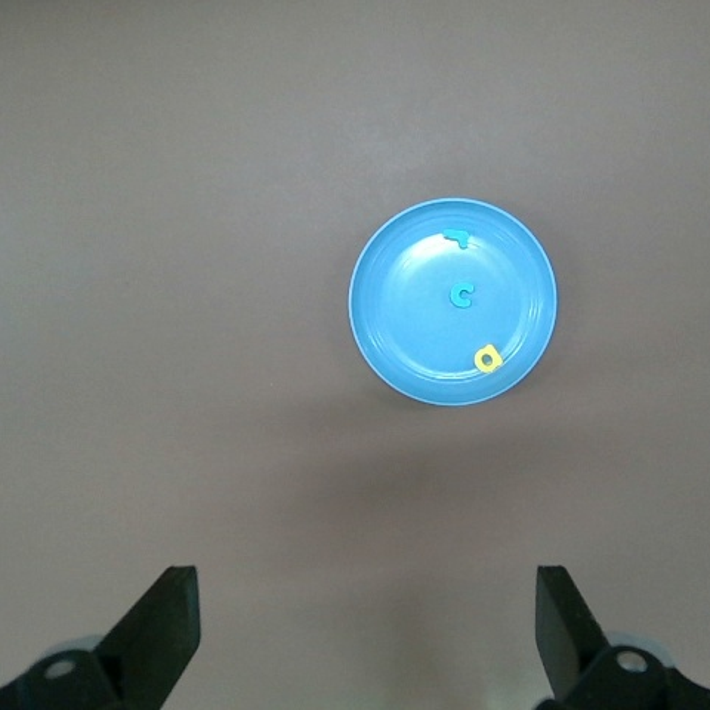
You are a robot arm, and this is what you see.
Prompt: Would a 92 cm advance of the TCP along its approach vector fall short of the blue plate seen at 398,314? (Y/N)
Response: N

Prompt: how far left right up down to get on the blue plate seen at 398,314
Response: right: 0.3 cm, then up: 7.3 cm

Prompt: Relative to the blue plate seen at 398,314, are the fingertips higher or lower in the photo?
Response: lower

